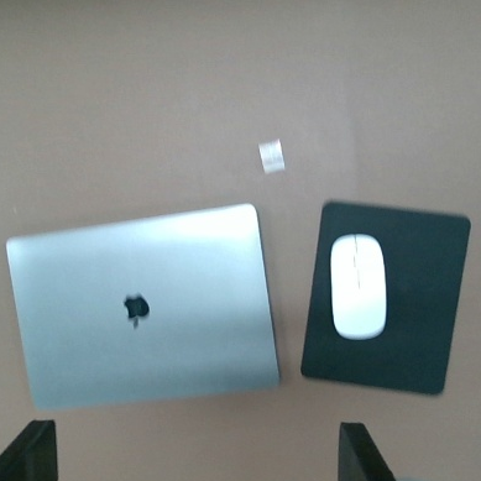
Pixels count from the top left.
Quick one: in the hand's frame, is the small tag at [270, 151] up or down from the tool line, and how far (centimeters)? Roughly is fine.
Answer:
Go 14 centimeters up.
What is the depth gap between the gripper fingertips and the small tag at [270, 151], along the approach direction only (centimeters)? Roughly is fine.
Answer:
39 centimeters from the fingertips.
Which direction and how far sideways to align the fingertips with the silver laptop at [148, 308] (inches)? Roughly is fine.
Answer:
Best guess: 3 inches left.
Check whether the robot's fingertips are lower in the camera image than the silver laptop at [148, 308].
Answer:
Yes.
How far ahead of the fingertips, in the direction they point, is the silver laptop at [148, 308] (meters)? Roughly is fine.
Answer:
Around 0.39 meters forward.
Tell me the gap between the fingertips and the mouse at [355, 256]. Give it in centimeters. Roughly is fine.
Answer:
My estimate: 40 centimeters.
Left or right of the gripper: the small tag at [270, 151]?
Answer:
It's right for the small tag at [270, 151].
